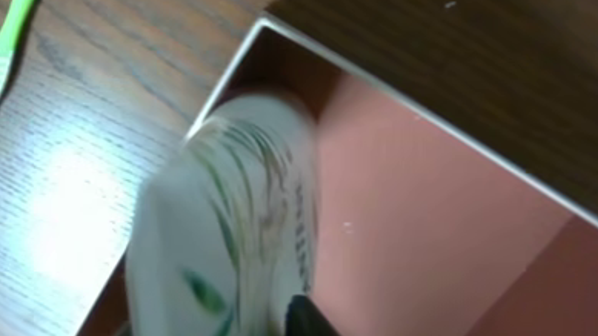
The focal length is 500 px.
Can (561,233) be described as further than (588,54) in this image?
Yes

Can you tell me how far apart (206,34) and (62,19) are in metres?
0.072

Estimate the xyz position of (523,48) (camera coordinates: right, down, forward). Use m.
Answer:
(0.103, -0.056, 0.247)

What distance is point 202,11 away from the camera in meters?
0.231

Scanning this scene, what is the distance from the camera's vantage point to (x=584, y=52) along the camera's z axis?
0.820ft

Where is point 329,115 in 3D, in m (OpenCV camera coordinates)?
(0.014, -0.026, 0.251)

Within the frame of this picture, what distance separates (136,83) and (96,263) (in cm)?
10.7

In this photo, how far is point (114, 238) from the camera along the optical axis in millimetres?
268

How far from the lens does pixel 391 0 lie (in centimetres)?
23.6

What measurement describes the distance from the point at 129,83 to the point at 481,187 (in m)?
0.185

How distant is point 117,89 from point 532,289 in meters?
0.233

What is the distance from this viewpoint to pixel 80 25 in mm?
229

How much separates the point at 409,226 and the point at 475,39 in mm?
99

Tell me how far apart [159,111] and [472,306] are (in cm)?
20.0

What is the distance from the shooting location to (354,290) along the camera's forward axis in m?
0.285

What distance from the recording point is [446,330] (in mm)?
295

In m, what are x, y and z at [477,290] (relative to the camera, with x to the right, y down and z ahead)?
(0.094, 0.066, 0.288)

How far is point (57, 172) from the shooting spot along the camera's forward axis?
253 mm

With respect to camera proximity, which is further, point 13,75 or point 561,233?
point 561,233

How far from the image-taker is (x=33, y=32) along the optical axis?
229 millimetres

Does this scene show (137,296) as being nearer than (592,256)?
Yes

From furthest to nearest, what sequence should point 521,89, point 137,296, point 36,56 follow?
1. point 521,89
2. point 36,56
3. point 137,296

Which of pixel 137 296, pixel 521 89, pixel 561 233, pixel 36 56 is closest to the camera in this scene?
pixel 137 296
